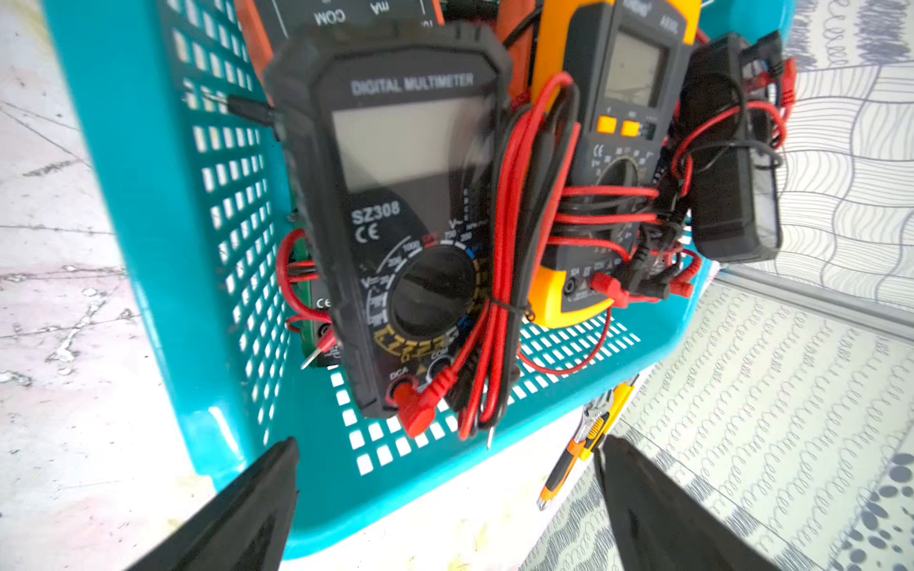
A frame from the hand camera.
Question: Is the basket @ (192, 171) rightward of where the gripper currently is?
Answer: No.

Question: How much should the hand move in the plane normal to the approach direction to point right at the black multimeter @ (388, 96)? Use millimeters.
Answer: 16mm left, 90mm up.

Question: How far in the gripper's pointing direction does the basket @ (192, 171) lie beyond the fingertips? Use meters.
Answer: 0.020m.

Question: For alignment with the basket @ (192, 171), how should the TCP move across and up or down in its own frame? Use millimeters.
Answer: 65mm left, 74mm up.

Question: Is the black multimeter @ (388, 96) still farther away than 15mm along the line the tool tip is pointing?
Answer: Yes.

